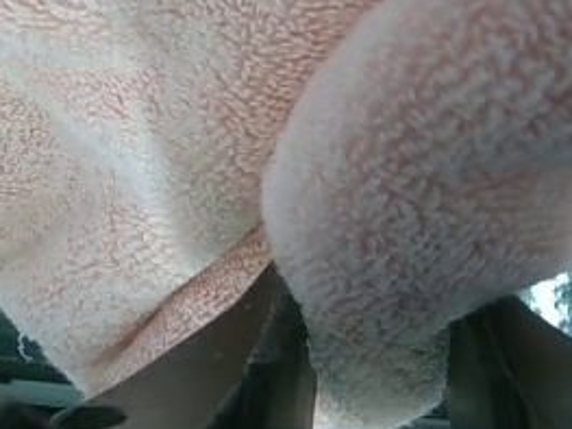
In this image, which is closer: the spot at x=235, y=258 or the spot at x=264, y=412?

the spot at x=264, y=412

Along the viewing direction, how far away is the spot at x=246, y=408?

8.0 cm

Ranking the spot at x=496, y=319 and the spot at x=5, y=279 by distance from the camera, which comes out farther?

the spot at x=5, y=279

depth from camera for the spot at x=420, y=332

11.6 cm

Distance of the spot at x=462, y=192 from the lens?

9.9 cm

Not the pixel distance, the real one: how far is the spot at x=264, y=412 from the spot at x=5, y=279?

11.5 cm

Estimate how far the spot at x=462, y=192 lies from the spot at x=420, y=332 in the physical scene.

2.5 cm

How much is the distance from the spot at x=496, y=319 to the spot at x=246, y=408?

3.7 cm

